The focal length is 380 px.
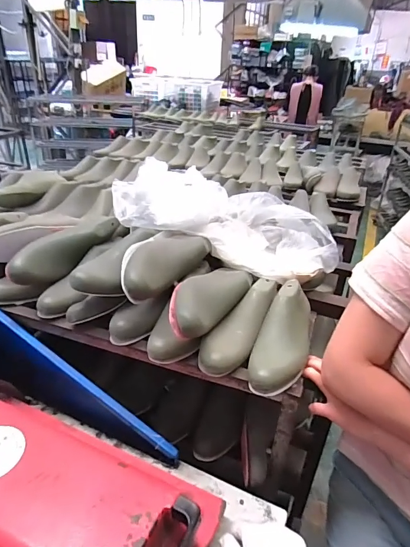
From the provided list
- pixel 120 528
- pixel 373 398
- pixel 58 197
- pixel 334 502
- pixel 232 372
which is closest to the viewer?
pixel 120 528

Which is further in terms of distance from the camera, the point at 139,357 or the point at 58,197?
the point at 58,197

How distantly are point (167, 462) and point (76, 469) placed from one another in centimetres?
20.3

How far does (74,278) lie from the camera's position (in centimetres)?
67.3

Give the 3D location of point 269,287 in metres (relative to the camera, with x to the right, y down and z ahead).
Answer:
(0.127, 0.027, 0.748)

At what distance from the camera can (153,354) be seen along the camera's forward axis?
0.653 meters

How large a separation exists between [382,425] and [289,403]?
0.459ft

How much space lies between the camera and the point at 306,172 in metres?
1.594

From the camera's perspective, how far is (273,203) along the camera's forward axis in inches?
34.20

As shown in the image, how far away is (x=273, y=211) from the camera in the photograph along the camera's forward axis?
86.6 cm

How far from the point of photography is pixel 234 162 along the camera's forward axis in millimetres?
1691

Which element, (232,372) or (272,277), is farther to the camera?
(272,277)

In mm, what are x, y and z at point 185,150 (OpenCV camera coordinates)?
(-91, -581, 1794)

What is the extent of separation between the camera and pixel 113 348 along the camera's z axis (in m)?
0.724

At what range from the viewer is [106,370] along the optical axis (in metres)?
0.873

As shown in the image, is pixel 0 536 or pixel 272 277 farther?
pixel 272 277

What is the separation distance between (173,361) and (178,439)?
0.240 metres

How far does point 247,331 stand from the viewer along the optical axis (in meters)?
0.673

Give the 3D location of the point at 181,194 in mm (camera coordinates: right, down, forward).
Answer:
(-51, -169, 811)

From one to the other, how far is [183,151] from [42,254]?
1170mm

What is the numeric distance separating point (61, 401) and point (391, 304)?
2.169 ft

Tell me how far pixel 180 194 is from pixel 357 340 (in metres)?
0.455

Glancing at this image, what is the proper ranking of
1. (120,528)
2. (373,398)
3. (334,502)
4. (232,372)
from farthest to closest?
(334,502)
(232,372)
(373,398)
(120,528)
